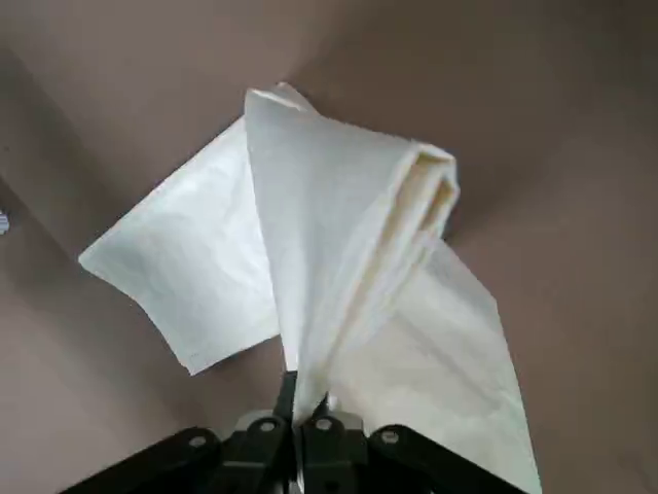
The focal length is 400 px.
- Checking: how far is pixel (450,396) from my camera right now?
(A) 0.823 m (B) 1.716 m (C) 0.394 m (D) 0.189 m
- D
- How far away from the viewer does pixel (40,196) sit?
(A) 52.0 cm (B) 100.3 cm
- A
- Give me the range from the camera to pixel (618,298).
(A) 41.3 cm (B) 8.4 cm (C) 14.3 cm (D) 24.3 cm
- A
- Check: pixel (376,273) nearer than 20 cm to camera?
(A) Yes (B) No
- A
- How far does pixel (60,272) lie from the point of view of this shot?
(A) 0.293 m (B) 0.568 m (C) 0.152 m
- B
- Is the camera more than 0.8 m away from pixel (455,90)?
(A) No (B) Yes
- A
